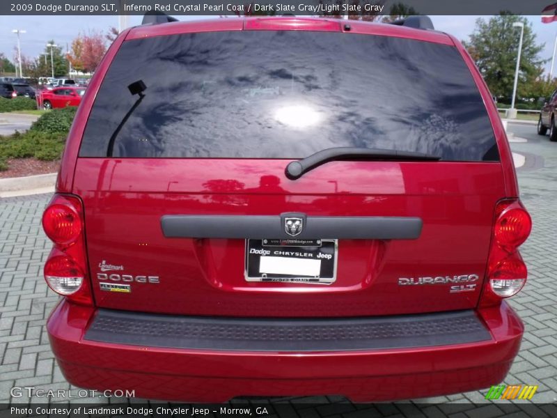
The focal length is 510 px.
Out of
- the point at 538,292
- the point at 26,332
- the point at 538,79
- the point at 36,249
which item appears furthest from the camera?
the point at 538,79

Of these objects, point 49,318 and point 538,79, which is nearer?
point 49,318

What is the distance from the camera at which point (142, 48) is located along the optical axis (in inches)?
90.8

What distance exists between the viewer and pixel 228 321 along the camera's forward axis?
6.93 feet

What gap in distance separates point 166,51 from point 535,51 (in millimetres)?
65798

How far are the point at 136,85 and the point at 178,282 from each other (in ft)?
2.84

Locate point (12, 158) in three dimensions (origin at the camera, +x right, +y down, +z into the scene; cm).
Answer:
(-508, -97, 975)

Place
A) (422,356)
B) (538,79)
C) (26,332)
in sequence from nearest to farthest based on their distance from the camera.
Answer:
(422,356)
(26,332)
(538,79)

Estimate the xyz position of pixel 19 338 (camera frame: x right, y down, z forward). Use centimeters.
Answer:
(-181, 91, 356)

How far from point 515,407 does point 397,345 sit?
1.35m

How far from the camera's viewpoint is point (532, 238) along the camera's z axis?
638cm

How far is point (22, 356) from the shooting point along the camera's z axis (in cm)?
333

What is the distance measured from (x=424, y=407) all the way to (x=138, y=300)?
176cm

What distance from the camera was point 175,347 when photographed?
1.98m

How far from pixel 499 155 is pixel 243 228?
3.71ft

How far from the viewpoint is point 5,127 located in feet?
68.7

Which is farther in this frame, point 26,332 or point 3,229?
point 3,229

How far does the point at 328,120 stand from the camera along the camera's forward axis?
2.10m

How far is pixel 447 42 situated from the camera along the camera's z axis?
2.42 m

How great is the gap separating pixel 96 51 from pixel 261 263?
62.9m

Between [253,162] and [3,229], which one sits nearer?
[253,162]

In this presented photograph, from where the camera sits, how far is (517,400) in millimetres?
2951

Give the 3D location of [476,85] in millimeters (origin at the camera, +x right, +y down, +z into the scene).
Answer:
(894, -558, 2299)
